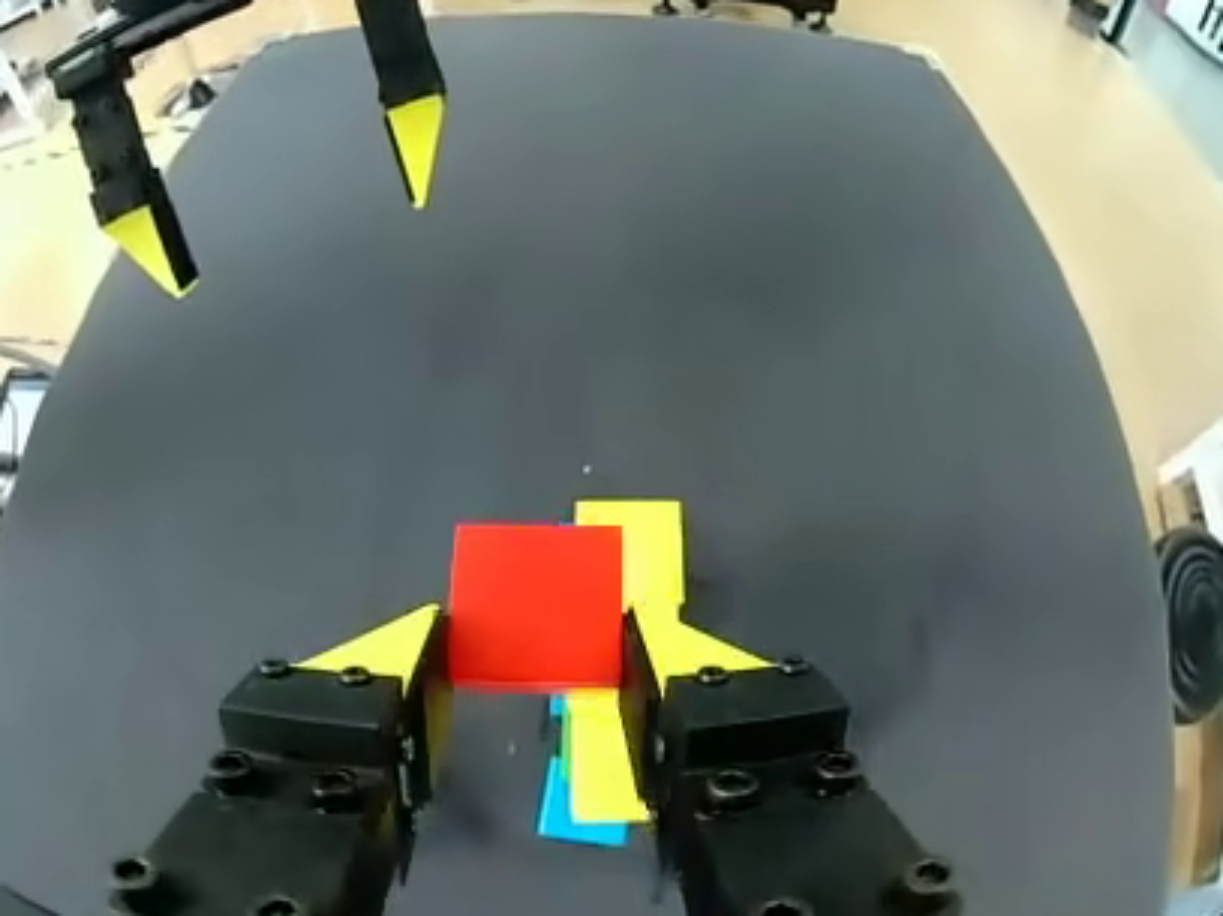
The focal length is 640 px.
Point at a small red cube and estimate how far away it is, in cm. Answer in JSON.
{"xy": [536, 602], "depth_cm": 10.3}
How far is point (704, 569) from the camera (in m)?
0.256
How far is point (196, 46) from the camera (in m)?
2.177
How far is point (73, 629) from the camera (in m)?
0.238
